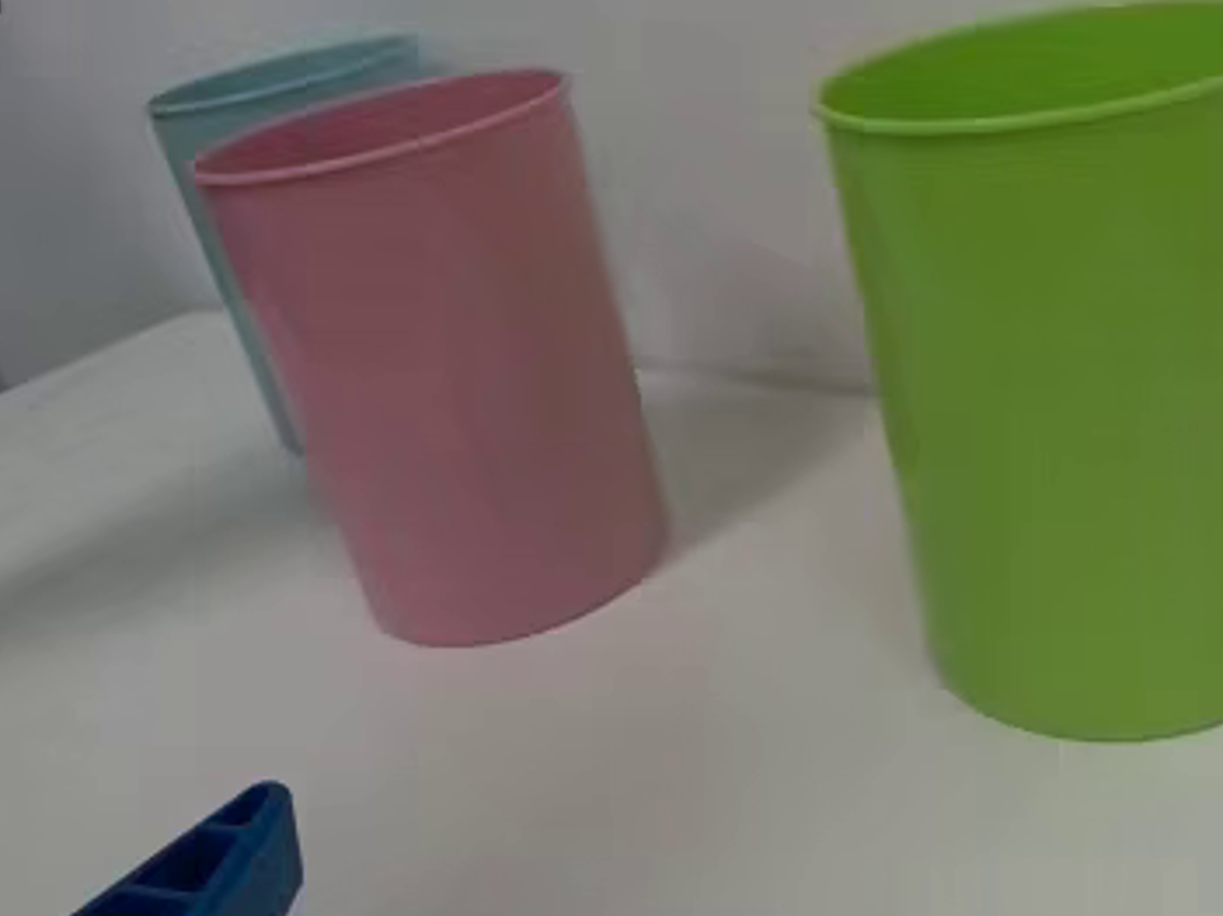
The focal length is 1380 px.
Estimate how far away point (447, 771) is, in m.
0.52
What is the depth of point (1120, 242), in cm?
36.8
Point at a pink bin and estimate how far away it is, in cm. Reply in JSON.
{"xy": [447, 360], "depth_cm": 53.8}
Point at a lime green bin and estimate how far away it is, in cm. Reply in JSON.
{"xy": [1088, 360], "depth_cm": 38.8}
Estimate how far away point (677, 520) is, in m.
0.68
